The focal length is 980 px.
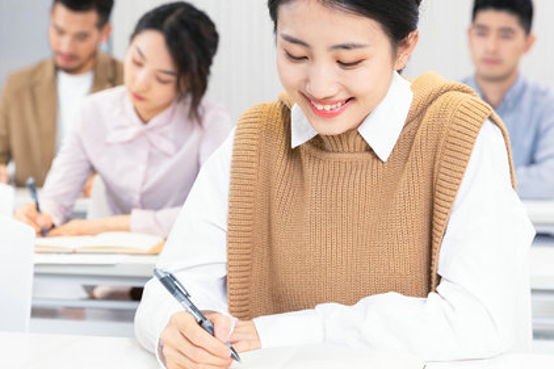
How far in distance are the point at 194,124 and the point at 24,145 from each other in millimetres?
1186

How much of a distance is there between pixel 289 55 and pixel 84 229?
1367mm

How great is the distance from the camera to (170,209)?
2.73 metres

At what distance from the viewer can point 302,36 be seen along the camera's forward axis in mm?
1387

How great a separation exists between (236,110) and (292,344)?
16.0ft

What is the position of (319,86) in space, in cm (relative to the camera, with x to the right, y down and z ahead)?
(6, -14, 139)

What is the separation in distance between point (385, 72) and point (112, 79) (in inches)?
103

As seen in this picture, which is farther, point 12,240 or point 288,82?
point 12,240

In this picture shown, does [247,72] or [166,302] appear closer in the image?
[166,302]

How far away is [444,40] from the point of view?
5.98 metres

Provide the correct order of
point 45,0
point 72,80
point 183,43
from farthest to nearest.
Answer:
point 45,0 → point 72,80 → point 183,43

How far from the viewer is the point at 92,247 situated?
2308 millimetres

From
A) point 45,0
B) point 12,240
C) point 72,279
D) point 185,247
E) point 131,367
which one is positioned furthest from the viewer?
point 45,0

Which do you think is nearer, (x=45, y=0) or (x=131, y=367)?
(x=131, y=367)

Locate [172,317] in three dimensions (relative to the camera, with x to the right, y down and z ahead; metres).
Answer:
(-0.14, 0.18, 1.33)

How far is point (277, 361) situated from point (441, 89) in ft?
1.75

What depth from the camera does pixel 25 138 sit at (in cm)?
386

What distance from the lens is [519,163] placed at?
390 cm

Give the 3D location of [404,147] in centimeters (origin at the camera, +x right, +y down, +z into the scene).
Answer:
(20, -6, 152)

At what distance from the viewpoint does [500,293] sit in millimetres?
1388

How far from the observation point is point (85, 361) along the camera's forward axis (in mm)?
1309

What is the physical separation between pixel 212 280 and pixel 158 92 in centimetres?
137

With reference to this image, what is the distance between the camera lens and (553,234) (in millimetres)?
3652
